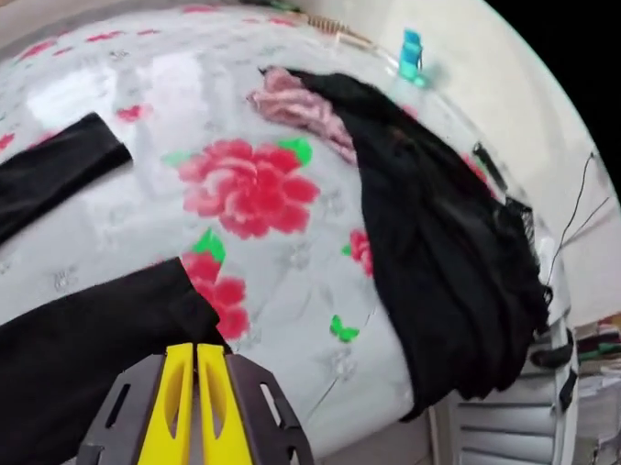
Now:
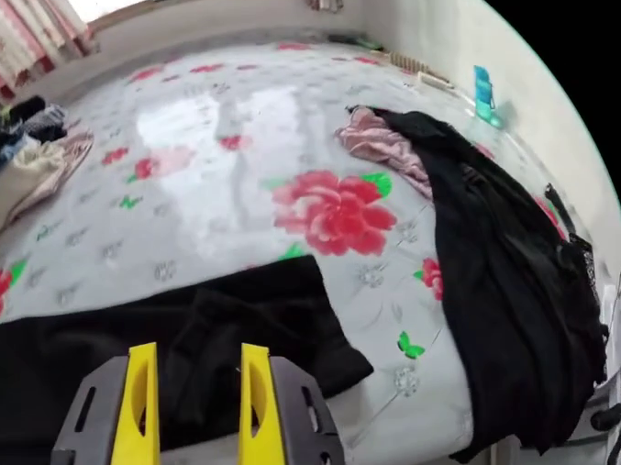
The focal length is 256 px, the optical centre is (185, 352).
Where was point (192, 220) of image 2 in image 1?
[90, 211]
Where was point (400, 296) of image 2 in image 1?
[329, 277]
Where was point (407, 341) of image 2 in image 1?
[340, 325]
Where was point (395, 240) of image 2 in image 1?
[320, 214]
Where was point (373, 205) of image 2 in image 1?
[293, 176]
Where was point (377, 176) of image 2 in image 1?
[295, 142]
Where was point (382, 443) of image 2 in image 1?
[326, 430]
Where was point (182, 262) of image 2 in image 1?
[82, 266]
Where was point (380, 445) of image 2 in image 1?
[323, 433]
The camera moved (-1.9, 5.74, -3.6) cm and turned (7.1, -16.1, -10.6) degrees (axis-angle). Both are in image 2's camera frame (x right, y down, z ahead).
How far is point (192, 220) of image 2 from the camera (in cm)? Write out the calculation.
Match in image 1: (90, 211)
Lens distortion: too large to triangulate
Depth ≈ 44.8 cm
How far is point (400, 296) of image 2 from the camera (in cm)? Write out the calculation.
Match in image 1: (329, 277)
Lens distortion: too large to triangulate
Depth ≈ 29.4 cm
